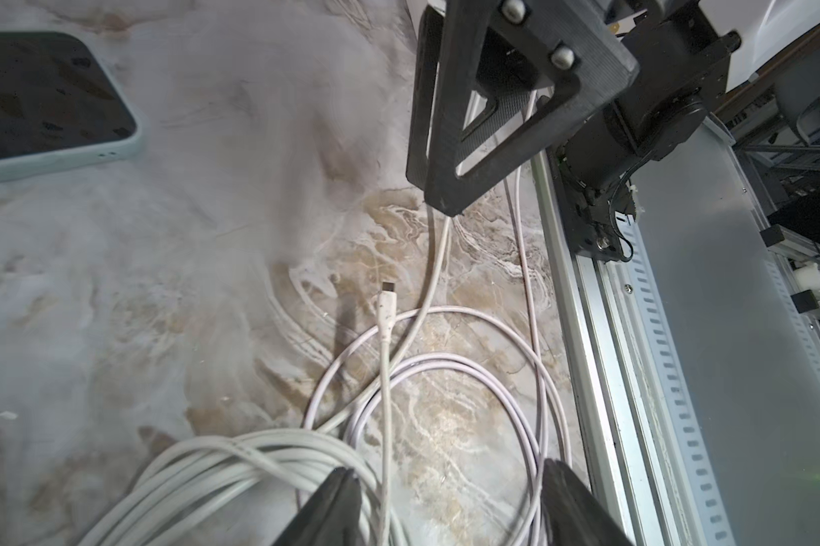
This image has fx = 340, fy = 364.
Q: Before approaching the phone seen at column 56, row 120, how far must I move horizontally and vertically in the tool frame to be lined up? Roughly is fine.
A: 19cm left / 8cm up
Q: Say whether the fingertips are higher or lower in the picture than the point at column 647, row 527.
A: Higher
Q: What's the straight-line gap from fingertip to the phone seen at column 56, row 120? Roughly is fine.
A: About 24cm
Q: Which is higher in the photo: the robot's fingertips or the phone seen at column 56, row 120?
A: The phone seen at column 56, row 120
